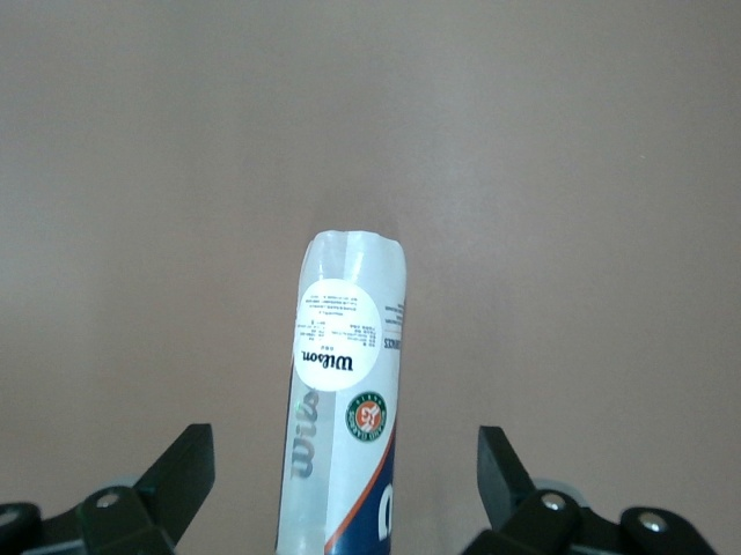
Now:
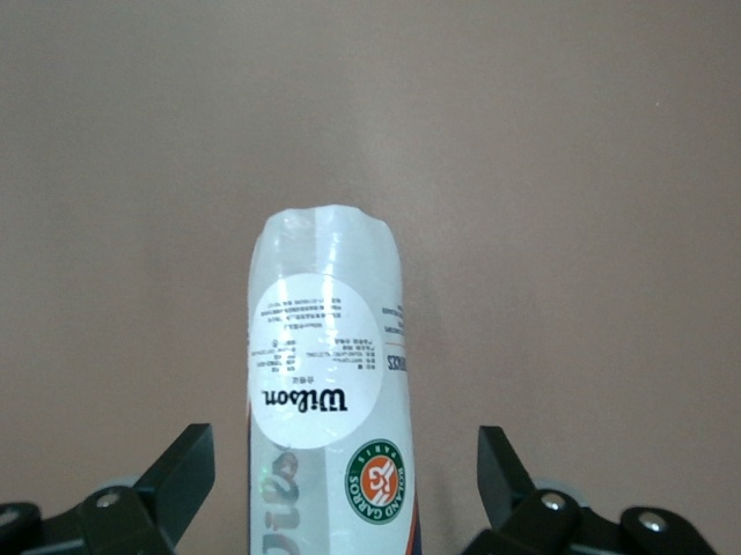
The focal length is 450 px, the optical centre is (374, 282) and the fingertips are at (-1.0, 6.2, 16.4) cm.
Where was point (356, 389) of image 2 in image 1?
[360, 358]
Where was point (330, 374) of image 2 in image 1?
[345, 346]
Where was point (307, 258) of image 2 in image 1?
[339, 268]
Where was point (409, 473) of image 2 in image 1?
[390, 415]
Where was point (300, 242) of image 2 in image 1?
[335, 256]
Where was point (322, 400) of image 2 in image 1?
[337, 362]
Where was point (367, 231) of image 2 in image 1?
[382, 252]
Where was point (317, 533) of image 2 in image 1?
[326, 441]
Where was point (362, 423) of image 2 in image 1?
[361, 380]
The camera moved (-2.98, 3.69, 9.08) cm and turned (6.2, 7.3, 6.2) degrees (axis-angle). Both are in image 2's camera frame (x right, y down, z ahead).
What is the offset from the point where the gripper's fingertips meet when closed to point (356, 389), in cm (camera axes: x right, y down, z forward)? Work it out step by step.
In image 1: (360, 358)
Lens distortion: small
With the camera's turn undone = (360, 358) rotated by (-6.2, -7.3, -6.2) degrees = (312, 415)
Disparity in x = 312 - 356 = -44 px
Pixels from centre = 312 - 374 = -62 px
Depth = (focal length * move right - pixels from centre * move ahead) / disparity = (450 * (-2.98) - (-62) * 9.08) / (-44) = (-1341 - (-562.96)) / (-44) = -778.04 / (-44) = 17.7 cm
Right of the camera = (x - centre x) * depth / focal length = (356 - 374) * 17.7 / 450 = -0.7 cm
Down from the camera = (y - centre y) * depth / focal length = (389 - 282) * 17.7 / 450 = 4.2 cm
From the fingertips = (right, down, depth) - fingertips = (-0.7, 4.2, 17.7) - (-1.0, 6.2, 16.4) = (0.3, -2.0, 1.3) cm
Is that point where the fingertips would close? no
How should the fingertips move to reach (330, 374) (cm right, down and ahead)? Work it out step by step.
In image 1: (345, 346)
Lens distortion: small
With the camera's turn undone = (345, 346) rotated by (-6.2, -7.3, -6.2) degrees = (296, 404)
Disparity in x = 296 - 330 = -34 px
Pixels from centre = 296 - 374 = -78 px
Depth = (focal length * move right - pixels from centre * move ahead) / disparity = (450 * (-2.98) - (-78) * 9.08) / (-34) = (-1341 - (-708.24)) / (-34) = -632.76 / (-34) = 18.6 cm
Right of the camera = (x - centre x) * depth / focal length = (330 - 374) * 18.6 / 450 = -1.8 cm
Down from the camera = (y - centre y) * depth / focal length = (374 - 282) * 18.6 / 450 = 3.8 cm
From the fingertips = (right, down, depth) - fingertips = (-1.8, 3.8, 18.6) - (-1.0, 6.2, 16.4) = (-0.8, -2.4, 2.2) cm
Is that point where the fingertips would close? no
